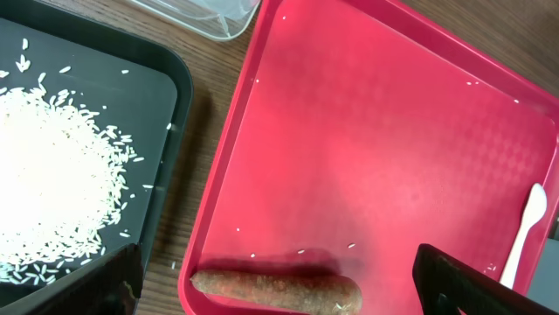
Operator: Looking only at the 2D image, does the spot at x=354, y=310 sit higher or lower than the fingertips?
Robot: The spot at x=354, y=310 is lower in the 2D image.
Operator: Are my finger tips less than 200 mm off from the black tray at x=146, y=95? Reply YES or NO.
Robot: YES.
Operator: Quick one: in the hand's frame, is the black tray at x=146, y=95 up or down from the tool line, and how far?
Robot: It's 1.0 in up in the gripper's frame.
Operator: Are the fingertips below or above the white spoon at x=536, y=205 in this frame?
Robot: In the frame, the fingertips are below the white spoon at x=536, y=205.
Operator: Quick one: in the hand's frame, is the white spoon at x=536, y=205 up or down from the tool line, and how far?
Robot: Move the gripper 4.9 in down.
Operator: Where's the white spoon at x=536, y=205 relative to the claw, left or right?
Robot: It's right for the white spoon at x=536, y=205.
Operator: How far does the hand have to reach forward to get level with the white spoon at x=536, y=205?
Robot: Around 8.1 in forward.
